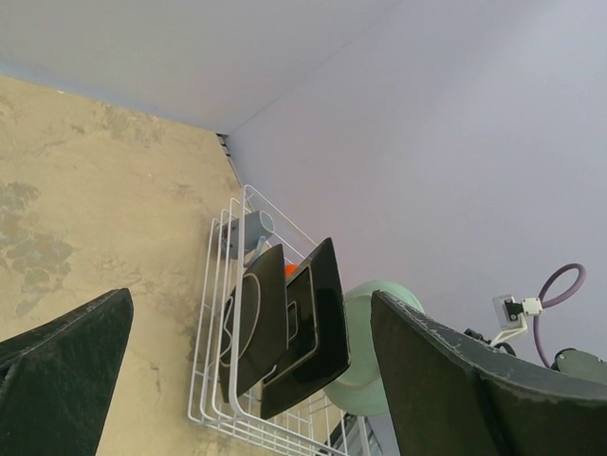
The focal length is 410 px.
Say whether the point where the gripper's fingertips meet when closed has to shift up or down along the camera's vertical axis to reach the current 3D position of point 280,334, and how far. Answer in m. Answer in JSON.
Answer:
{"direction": "down", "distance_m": 0.096}

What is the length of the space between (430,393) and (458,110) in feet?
2.705

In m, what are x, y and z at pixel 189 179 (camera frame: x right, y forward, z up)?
(-0.225, 0.788, 0.096)

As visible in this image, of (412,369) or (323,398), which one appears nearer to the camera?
(412,369)

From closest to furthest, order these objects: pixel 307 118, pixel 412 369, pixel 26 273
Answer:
pixel 412 369 < pixel 26 273 < pixel 307 118

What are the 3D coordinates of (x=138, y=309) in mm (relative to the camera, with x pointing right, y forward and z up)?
(-225, 540, -111)

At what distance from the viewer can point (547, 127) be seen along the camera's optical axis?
76.5cm

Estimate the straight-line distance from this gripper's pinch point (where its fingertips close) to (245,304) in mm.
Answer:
404

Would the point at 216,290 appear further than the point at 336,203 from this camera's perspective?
No

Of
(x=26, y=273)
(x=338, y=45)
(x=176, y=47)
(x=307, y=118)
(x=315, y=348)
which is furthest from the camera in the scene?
(x=307, y=118)

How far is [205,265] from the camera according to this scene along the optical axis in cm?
70.7

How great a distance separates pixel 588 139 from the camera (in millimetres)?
741

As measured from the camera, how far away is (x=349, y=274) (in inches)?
36.55

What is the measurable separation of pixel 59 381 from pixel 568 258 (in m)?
0.849

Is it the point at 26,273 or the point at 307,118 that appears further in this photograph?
the point at 307,118

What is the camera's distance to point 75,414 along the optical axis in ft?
0.328

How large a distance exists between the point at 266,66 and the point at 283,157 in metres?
0.221

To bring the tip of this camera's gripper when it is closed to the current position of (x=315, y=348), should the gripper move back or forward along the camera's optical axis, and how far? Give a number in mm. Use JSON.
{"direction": "forward", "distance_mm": 377}

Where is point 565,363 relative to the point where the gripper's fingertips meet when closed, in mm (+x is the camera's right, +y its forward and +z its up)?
(270, 263, -105)

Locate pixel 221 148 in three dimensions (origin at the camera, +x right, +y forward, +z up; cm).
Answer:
(-19.6, 96.1, 18.8)

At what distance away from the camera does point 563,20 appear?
751mm

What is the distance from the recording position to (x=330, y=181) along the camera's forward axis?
94.1 cm

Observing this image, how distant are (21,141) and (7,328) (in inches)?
9.95

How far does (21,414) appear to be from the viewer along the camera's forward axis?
0.253ft

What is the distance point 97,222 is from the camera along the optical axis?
547 millimetres

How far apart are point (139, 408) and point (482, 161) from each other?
0.721m

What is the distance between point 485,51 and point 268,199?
0.545 m
